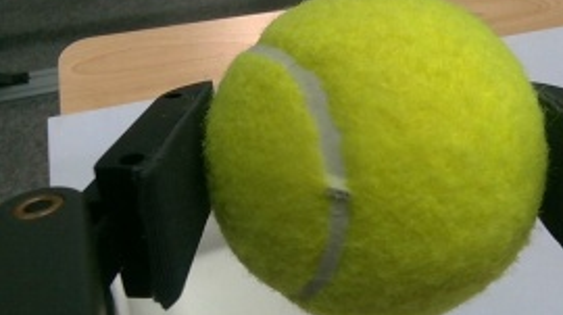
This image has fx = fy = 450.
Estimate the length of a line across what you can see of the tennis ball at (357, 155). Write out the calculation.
True size ~ 5.9 cm
Endpoints: (205, 155), (545, 155)
Size in the image = 545 - 205 = 340 px
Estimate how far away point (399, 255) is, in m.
0.07
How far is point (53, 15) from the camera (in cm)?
133.2
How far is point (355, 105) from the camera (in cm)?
6.4
